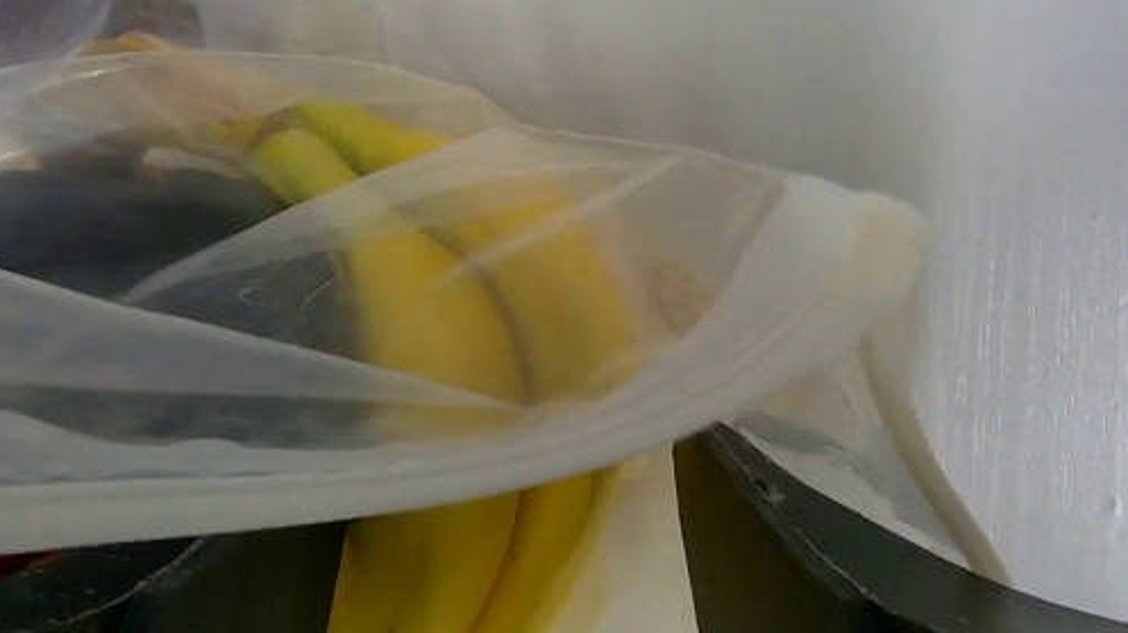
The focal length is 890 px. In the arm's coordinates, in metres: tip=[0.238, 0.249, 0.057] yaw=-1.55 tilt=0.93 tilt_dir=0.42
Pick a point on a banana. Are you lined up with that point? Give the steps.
Banana: at (421, 568)
Spot straight below the gripper: (510, 434)
Offset right in the picture ≈ -0.003 m
Offset up in the picture ≈ -0.017 m
Picture right, in the arm's axes = (cos(yaw), sin(yaw)) = (cos(-1.55), sin(-1.55)) = (0.021, -1.000)
Picture up, in the arm's axes = (-sin(yaw), cos(yaw)) = (1.000, 0.021)
Move = offset right * picture right + offset up * picture up = -0.003 * (0.021, -1.000) + (-0.017) * (1.000, 0.021) = (-0.017, 0.003) m
Target = tip + move = (0.238, 0.249) + (-0.017, 0.003) = (0.221, 0.252) m
Length of the move = sqrt((-0.017)^2 + 0.003^2) = 0.017 m
Lined up (within 0.02 m)? 0.017 < 0.02, so yes
